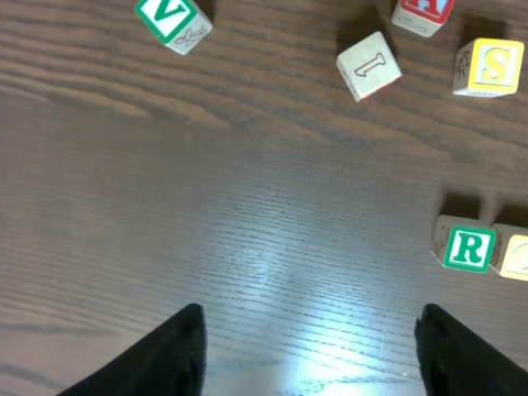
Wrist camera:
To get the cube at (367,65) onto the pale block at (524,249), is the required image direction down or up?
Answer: down
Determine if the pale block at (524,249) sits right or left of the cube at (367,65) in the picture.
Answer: right
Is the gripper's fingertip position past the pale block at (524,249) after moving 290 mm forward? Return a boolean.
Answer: true
